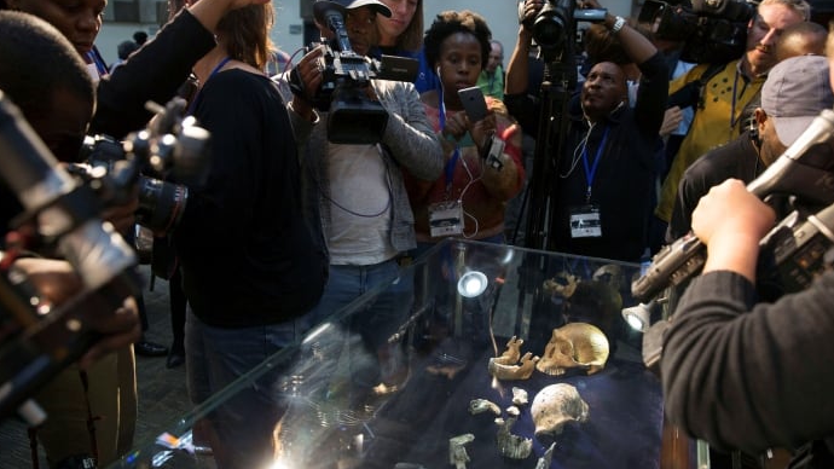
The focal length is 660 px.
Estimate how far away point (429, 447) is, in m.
1.256
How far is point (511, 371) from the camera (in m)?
1.442
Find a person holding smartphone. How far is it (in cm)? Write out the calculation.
Location: (467, 139)
Opposite edges: (462, 11), (469, 238)
Size in the image = √((469 − 462)² + (238 − 11)²) = 227 px
Physical size ≈ 65.9 cm
Depth = focal length × physical size ÷ size in the image = 660 × 65.9 ÷ 227 = 191.6 cm
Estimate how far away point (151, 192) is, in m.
1.015
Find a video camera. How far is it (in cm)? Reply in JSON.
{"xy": [795, 229], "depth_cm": 79.9}
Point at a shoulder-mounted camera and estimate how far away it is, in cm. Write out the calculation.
Location: (349, 84)
Opposite edges: (328, 3), (365, 143)
Size in the image = √((365 − 328)² + (143 − 3)²) = 145 px
Physical size ≈ 30.8 cm
Depth = focal length × physical size ÷ size in the image = 660 × 30.8 ÷ 145 = 140.2 cm
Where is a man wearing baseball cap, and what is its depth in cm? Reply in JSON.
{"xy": [362, 173], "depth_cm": 161.4}
